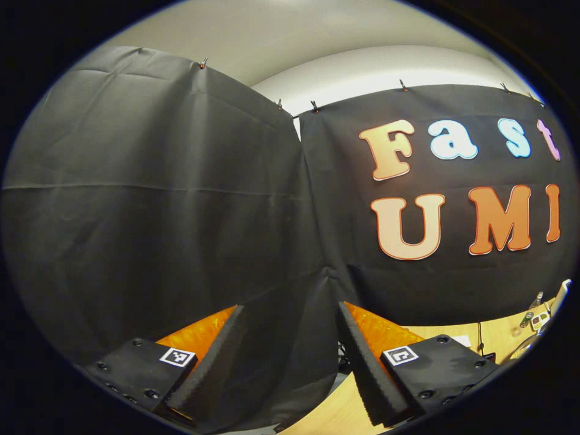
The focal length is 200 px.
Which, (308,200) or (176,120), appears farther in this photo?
(308,200)

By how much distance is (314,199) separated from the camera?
104.9 cm

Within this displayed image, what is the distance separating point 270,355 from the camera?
61.5 centimetres

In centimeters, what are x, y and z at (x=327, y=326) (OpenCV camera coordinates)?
(20.9, 67.4, 89.6)

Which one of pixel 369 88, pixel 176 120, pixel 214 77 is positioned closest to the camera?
pixel 176 120

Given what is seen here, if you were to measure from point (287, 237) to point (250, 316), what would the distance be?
0.41 metres

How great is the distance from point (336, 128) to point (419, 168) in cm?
54.8

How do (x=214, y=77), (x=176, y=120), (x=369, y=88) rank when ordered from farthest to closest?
(x=369, y=88)
(x=214, y=77)
(x=176, y=120)

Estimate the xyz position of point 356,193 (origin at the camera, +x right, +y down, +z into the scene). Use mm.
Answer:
(336, -140, 940)

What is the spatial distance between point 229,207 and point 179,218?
0.604 ft

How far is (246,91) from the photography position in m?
0.78

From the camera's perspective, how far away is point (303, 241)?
3.071 ft

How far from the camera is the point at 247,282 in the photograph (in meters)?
0.62

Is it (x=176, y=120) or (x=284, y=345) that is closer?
(x=176, y=120)

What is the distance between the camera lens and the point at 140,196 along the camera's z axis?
1.266ft

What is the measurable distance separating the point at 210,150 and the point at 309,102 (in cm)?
96.2

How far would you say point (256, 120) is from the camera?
817 millimetres

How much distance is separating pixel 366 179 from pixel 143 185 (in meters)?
0.92

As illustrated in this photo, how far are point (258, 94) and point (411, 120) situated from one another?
816 millimetres

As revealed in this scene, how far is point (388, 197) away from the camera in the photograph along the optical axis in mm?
819

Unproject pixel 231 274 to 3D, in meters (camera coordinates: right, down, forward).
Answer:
(-0.185, 0.204, 0.575)

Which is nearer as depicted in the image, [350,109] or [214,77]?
[214,77]

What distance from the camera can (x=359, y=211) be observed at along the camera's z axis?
0.93 m
